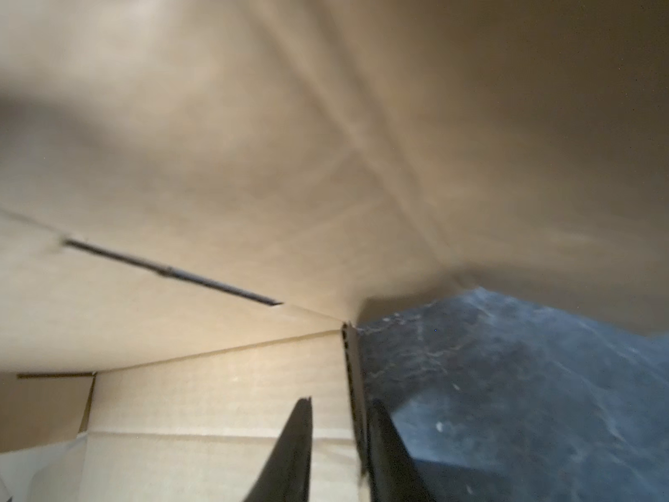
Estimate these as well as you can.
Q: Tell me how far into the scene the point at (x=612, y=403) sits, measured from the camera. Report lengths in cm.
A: 8.5 cm.
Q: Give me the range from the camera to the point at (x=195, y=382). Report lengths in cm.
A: 16.2 cm.
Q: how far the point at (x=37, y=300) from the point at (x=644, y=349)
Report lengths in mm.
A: 178 mm.
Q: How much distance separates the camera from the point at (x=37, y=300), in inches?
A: 3.2 in.
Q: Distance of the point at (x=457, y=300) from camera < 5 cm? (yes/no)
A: No.
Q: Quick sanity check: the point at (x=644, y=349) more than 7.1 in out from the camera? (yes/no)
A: No.
